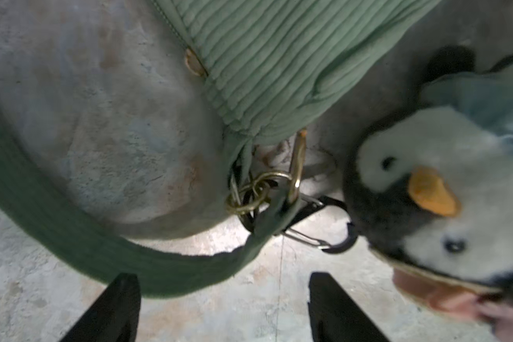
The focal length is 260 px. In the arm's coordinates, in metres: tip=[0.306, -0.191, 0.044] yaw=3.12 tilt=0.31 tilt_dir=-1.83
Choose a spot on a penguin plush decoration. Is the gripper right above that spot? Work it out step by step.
Penguin plush decoration: pixel (461, 207)
Where the gripper would land: (218, 231)
Gap right in the picture ≈ 0.074 m
Gap up in the picture ≈ 0.032 m
Picture right, in the arm's axes = (cos(yaw), sin(yaw)) = (cos(3.12), sin(3.12)) = (-1.000, 0.022)
Picture up, in the arm's axes = (-sin(yaw), cos(yaw)) = (-0.022, -1.000)
Move = gap right * picture right + gap up * picture up = 0.074 * (-1.000, 0.022) + 0.032 * (-0.022, -1.000) = (-0.075, -0.030) m
Goal = tip + move = (0.306, -0.191) + (-0.075, -0.030) = (0.231, -0.221) m
Distance to move = sqrt((-0.075)^2 + (-0.030)^2) = 0.081 m
Lined up (within 0.02 m)? 0.081 >= 0.02, so no
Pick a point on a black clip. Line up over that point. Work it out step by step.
Black clip: pixel (319, 223)
Where the gripper would land: (218, 231)
Gap right in the picture ≈ 0.053 m
Gap up in the picture ≈ 0.002 m
Picture right, in the arm's axes = (cos(yaw), sin(yaw)) = (cos(3.12), sin(3.12)) = (-1.000, 0.022)
Picture up, in the arm's axes = (-sin(yaw), cos(yaw)) = (-0.022, -1.000)
Move = gap right * picture right + gap up * picture up = 0.053 * (-1.000, 0.022) + 0.002 * (-0.022, -1.000) = (-0.053, -0.001) m
Goal = tip + move = (0.306, -0.191) + (-0.053, -0.001) = (0.253, -0.192) m
Distance to move = sqrt((-0.053)^2 + (-0.001)^2) = 0.053 m
Lined up already (within 0.02 m)? 0.053 >= 0.02, so no
